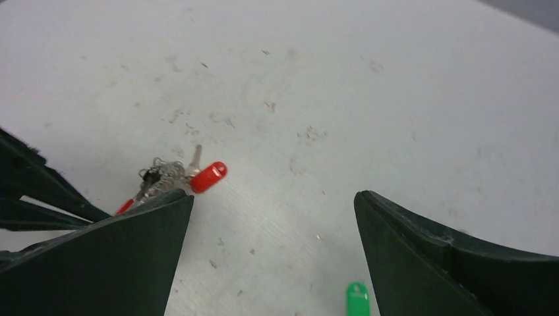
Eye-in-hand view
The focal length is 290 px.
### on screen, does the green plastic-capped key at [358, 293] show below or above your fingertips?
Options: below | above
below

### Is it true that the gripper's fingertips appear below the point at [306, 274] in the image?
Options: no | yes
no

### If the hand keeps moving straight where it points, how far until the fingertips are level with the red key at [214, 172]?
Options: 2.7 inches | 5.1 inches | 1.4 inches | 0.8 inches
5.1 inches

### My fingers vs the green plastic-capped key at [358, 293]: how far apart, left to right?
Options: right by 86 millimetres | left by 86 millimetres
right by 86 millimetres

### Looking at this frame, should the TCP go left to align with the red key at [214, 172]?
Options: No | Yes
Yes

